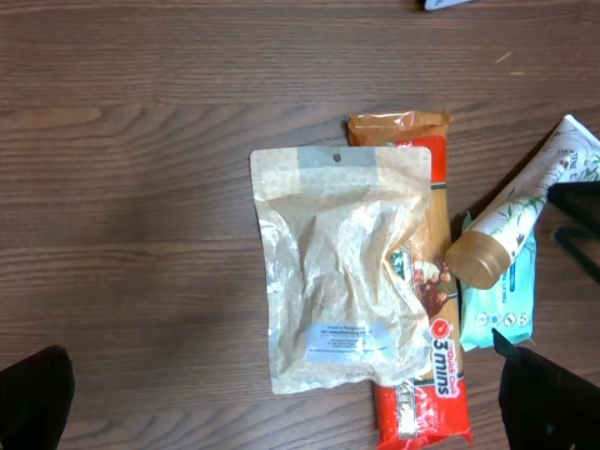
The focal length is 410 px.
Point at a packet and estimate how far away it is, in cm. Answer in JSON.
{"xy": [341, 195], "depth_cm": 35.5}
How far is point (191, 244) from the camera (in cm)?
37.6
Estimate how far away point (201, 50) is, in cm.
37.1
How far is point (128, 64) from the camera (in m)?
0.364
